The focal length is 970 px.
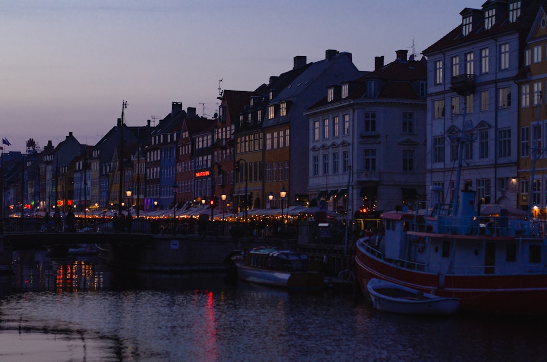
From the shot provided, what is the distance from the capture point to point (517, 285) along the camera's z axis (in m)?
44.5

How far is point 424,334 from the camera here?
41594mm

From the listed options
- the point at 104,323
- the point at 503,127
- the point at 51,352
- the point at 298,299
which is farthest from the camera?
the point at 503,127

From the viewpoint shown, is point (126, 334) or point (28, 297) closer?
point (126, 334)

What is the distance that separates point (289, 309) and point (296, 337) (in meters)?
9.75

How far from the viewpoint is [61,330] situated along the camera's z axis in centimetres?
4241

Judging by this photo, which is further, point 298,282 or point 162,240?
point 162,240

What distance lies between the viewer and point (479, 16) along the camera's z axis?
69.8 metres

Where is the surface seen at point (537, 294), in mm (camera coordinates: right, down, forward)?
(11942, 5162, 43938)

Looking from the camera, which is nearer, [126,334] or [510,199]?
[126,334]

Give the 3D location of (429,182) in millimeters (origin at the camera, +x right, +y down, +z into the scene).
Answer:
(11712, 76, 72938)

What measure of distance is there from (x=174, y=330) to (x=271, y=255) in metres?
20.9

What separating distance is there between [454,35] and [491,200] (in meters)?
13.7

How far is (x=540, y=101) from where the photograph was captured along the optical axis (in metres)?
54.5

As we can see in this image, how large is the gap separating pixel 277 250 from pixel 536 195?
1712cm

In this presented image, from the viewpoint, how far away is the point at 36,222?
7469cm

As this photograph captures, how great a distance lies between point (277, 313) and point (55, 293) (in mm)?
16704

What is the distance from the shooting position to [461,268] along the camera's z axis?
47.4 metres

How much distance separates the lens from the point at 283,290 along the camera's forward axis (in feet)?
199

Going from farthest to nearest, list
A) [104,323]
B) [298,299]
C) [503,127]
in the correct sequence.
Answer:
[503,127] → [298,299] → [104,323]

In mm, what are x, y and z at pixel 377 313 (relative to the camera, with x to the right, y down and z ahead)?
(5159, 6610, 48312)

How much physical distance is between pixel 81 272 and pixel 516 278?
42.8m

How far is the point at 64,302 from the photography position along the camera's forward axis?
177 ft
